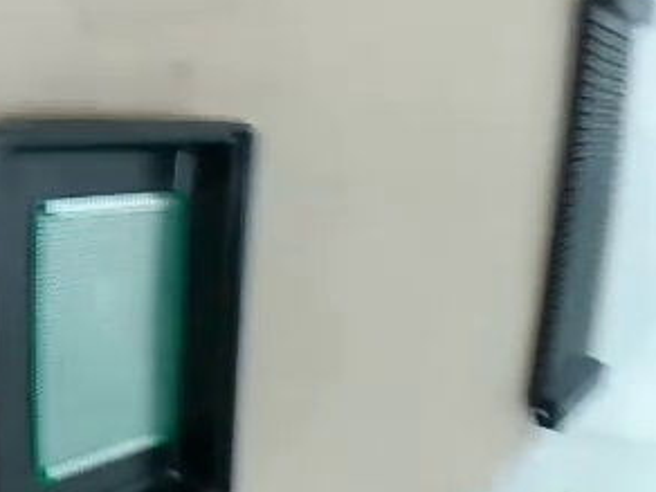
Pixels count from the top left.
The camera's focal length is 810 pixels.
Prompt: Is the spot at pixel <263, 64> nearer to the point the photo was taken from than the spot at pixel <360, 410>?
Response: Yes

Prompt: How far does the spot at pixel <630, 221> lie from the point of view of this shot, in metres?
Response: 1.929 m

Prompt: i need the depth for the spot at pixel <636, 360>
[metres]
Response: 1.949 m

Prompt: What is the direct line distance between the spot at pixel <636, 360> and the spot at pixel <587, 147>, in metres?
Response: 1.317 m

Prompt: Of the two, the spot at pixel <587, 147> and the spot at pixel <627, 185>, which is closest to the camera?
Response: The spot at pixel <587, 147>

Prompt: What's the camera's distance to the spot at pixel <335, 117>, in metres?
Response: 0.458 m

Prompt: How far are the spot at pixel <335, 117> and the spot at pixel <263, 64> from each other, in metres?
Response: 0.074 m

